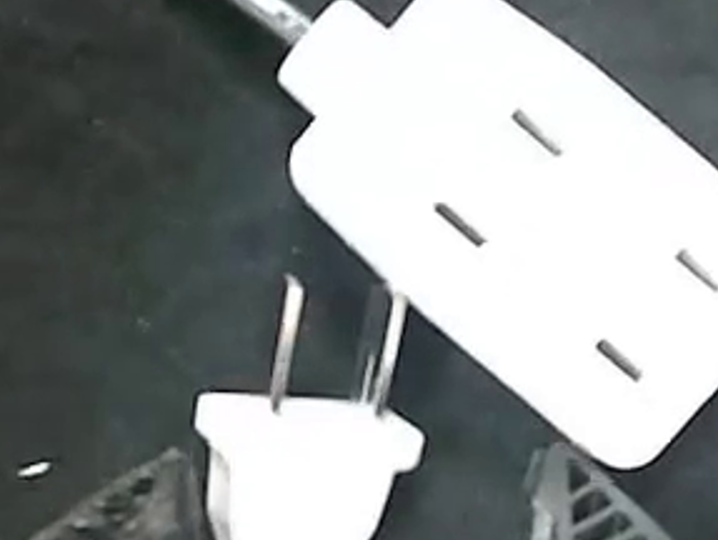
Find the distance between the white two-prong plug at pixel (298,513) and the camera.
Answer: 12.2 cm
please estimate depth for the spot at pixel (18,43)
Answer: 13.5 cm
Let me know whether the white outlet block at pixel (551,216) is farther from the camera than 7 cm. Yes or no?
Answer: yes
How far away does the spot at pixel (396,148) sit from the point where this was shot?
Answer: 11.9 cm
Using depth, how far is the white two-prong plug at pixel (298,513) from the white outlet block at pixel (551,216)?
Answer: 4.2 cm
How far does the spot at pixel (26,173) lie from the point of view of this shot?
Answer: 13.5 cm
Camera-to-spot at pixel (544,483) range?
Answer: 12.5 cm
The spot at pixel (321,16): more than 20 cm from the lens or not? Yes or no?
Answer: no
